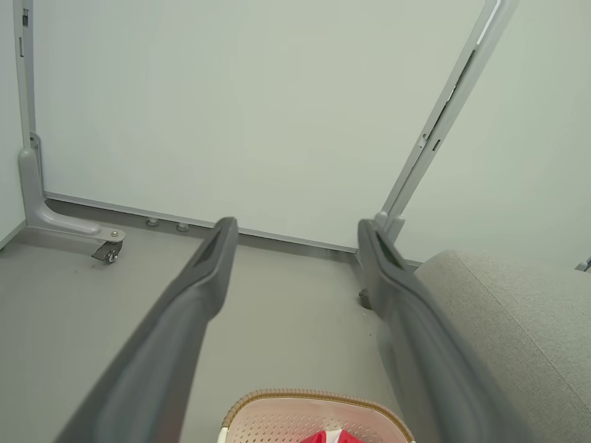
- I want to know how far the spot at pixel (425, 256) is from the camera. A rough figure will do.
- That's 109 centimetres.
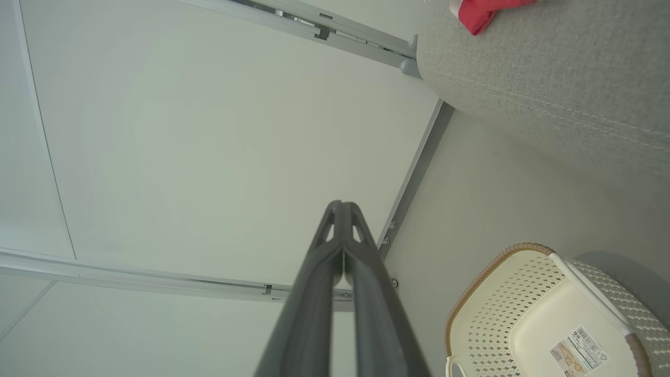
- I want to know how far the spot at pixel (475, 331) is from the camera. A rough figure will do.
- That's 49 centimetres.
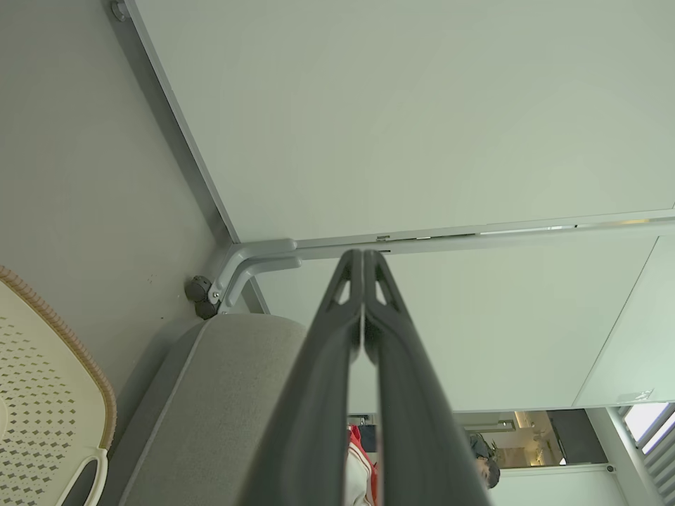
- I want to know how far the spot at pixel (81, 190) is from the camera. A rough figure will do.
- That's 59 centimetres.
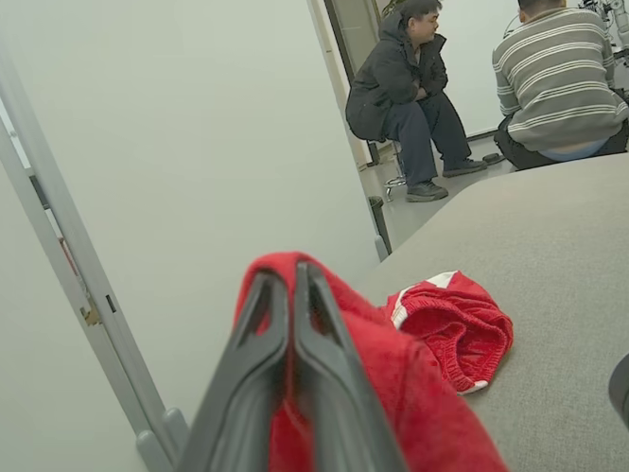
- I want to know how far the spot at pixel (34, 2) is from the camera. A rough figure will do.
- That's 78 centimetres.
